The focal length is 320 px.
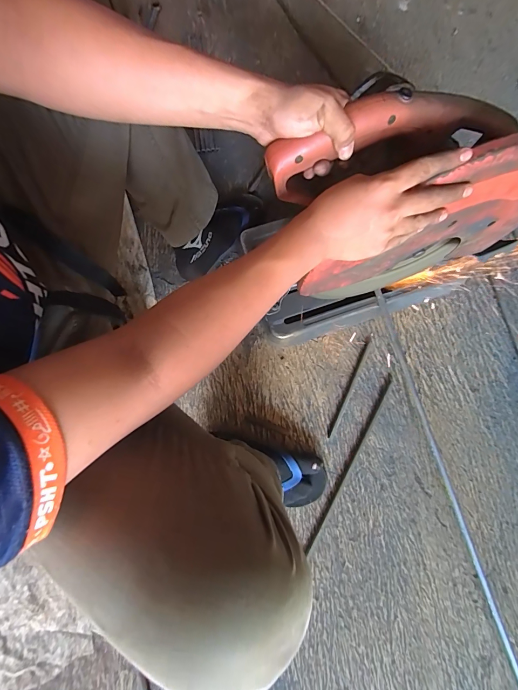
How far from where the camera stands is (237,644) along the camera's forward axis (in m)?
0.184

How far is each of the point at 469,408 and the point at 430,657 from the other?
0.459 meters

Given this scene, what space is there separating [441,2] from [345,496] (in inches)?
50.17

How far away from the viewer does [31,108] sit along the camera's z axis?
0.353 metres

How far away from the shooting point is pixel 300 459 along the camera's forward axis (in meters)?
0.615

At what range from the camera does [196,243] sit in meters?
0.639

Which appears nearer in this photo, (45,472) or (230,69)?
(45,472)

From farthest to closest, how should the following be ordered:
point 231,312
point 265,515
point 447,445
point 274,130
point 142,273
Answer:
point 142,273
point 447,445
point 274,130
point 231,312
point 265,515

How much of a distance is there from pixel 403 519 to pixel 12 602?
2.481ft

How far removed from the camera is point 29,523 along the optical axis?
191 millimetres

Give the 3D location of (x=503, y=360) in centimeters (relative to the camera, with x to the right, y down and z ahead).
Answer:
(52.8, 3.3, 70.1)

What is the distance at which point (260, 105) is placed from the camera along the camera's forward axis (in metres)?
0.307

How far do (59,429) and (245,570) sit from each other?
14.4cm

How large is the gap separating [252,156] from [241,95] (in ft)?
1.739

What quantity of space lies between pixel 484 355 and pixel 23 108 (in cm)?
87.0

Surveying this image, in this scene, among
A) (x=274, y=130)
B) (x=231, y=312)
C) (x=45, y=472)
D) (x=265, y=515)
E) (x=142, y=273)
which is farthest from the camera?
(x=142, y=273)

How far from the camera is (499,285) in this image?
72.3cm

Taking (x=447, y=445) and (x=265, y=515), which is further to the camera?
(x=447, y=445)

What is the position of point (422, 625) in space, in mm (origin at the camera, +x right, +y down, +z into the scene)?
(300, 516, 597)

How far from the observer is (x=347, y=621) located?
599 millimetres

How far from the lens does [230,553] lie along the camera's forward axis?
0.207 meters

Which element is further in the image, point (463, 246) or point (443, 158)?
point (463, 246)

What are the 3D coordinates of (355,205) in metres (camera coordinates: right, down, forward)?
(0.093, -0.135, 0.313)
